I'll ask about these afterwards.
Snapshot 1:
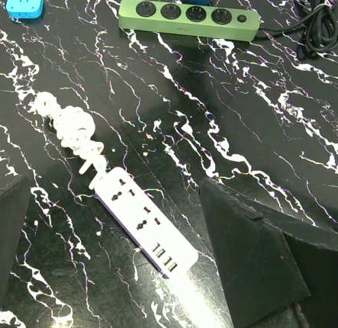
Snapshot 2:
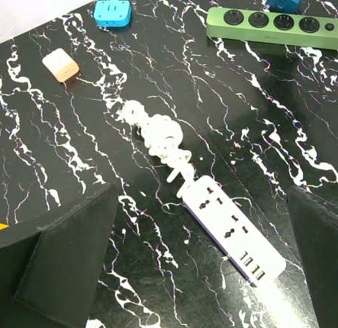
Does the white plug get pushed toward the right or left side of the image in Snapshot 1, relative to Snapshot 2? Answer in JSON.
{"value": "left"}

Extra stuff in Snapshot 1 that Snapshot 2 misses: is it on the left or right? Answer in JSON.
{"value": "right"}

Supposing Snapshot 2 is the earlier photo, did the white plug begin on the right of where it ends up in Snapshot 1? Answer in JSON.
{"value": "yes"}

